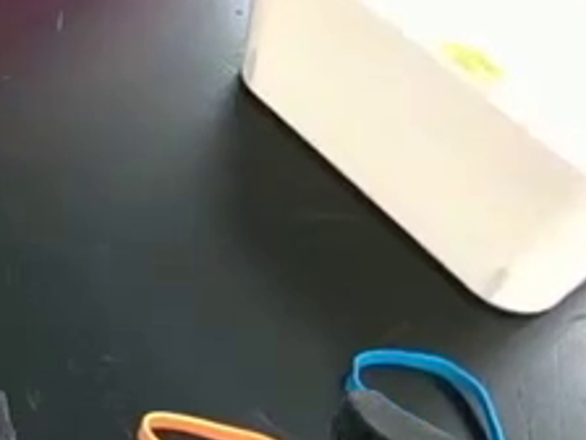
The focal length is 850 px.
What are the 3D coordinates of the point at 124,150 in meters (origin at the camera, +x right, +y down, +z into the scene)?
(-0.073, -0.030, 0.365)

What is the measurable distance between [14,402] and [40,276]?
5.5cm

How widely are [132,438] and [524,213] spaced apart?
159 mm

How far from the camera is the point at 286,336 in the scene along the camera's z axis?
1.066 feet

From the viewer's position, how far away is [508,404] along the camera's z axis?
0.333 meters

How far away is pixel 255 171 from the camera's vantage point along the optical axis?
1.239ft

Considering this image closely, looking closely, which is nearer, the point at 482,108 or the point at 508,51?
the point at 482,108

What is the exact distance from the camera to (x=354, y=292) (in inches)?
13.73

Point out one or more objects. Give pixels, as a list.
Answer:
- blue band (422, 391)

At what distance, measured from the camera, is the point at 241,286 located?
0.334m

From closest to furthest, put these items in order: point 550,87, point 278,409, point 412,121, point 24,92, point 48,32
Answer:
point 278,409 < point 412,121 < point 24,92 < point 48,32 < point 550,87

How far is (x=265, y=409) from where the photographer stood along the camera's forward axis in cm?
30.1

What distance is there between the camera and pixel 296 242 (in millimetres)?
357

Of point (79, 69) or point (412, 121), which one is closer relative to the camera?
point (412, 121)

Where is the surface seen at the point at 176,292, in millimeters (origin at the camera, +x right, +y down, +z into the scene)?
(-45, 27, 324)

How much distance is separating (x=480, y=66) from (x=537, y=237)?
0.143m

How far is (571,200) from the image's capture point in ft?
1.017

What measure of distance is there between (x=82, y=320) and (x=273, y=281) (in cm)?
7.9
